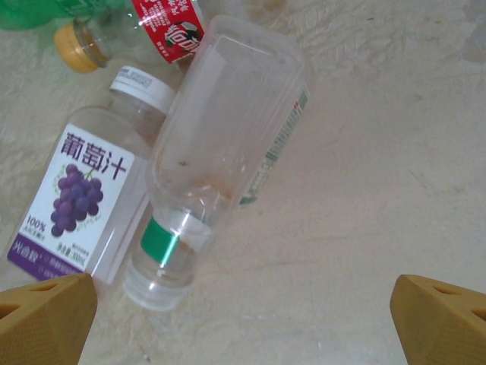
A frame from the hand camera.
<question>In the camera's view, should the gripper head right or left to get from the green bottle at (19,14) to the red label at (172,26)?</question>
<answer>right</answer>
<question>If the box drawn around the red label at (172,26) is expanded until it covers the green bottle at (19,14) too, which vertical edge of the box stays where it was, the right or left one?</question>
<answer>right</answer>
